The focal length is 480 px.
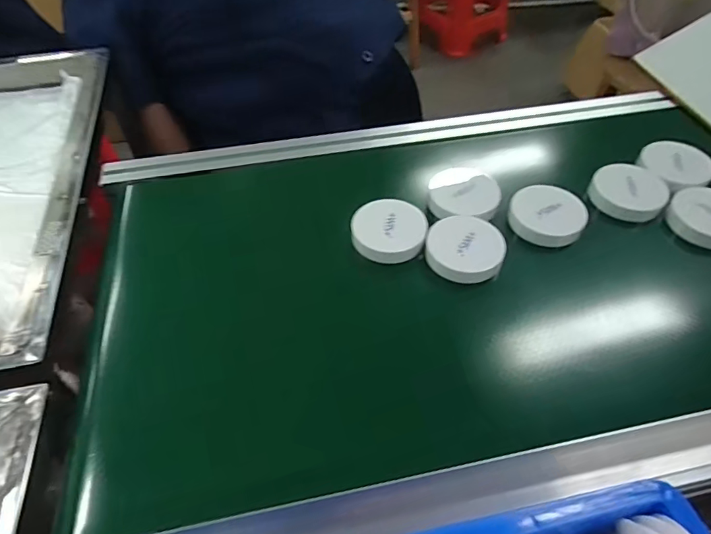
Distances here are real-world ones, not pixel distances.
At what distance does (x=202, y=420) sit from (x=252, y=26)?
2.239 ft

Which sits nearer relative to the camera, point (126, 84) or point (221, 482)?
point (221, 482)

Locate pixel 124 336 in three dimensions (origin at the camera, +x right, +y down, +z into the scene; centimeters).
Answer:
(-22.2, 6.7, 46.0)

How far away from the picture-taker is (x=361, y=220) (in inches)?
19.79

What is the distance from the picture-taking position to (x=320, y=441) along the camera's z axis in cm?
45.9

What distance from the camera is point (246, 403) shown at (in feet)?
1.547

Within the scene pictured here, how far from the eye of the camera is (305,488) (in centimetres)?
44.5

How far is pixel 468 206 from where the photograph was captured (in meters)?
0.525

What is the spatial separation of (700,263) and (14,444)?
2.190 ft

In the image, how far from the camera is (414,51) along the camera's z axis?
228.3 cm

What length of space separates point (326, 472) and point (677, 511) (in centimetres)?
28.0

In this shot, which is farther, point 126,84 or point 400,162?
point 126,84

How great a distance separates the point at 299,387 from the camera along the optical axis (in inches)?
18.76

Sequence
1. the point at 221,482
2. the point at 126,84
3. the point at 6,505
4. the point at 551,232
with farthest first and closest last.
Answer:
the point at 126,84
the point at 551,232
the point at 221,482
the point at 6,505

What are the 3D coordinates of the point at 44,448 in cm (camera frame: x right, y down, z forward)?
(-24.5, 14.3, 37.7)

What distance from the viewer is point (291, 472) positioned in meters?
0.452

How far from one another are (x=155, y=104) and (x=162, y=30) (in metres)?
0.127

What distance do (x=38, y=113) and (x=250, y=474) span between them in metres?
0.647

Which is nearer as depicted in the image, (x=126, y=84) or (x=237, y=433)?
(x=237, y=433)

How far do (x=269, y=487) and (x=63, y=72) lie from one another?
27.98 inches

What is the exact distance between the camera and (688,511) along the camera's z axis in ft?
1.038

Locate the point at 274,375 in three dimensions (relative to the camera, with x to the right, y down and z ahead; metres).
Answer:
(-0.081, 0.109, 0.480)

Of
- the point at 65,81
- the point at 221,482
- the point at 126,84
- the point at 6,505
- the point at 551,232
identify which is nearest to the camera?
the point at 6,505
